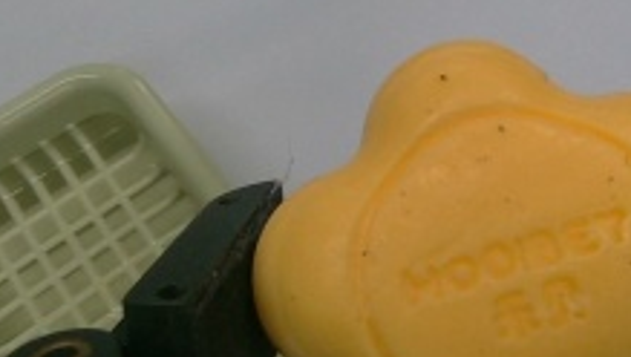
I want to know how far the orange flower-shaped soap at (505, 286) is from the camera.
That's 6.4 cm.
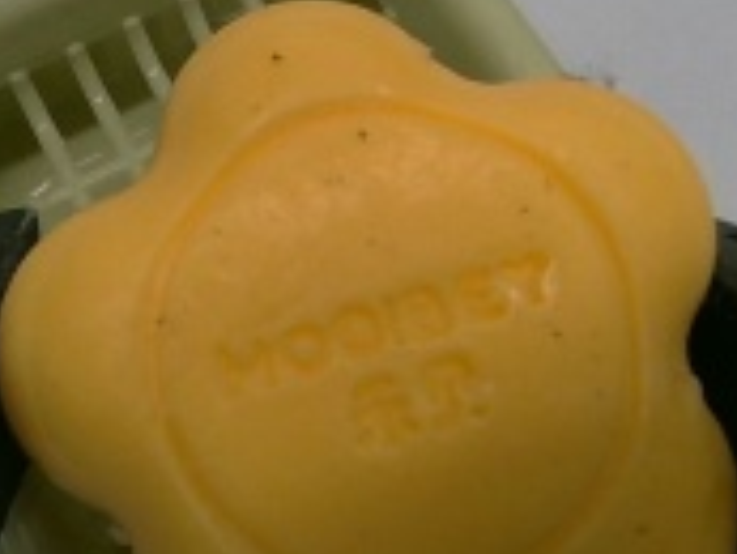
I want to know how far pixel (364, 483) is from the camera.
That's 6.8 cm.
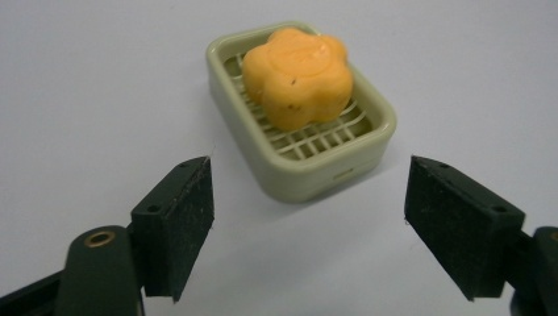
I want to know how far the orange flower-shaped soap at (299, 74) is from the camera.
That's 15.0 cm.
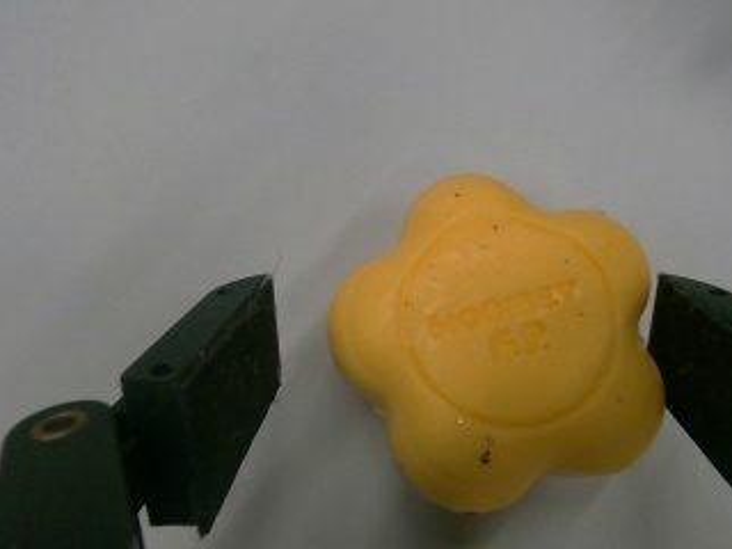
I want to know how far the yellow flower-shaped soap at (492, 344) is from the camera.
That's 8.3 cm.
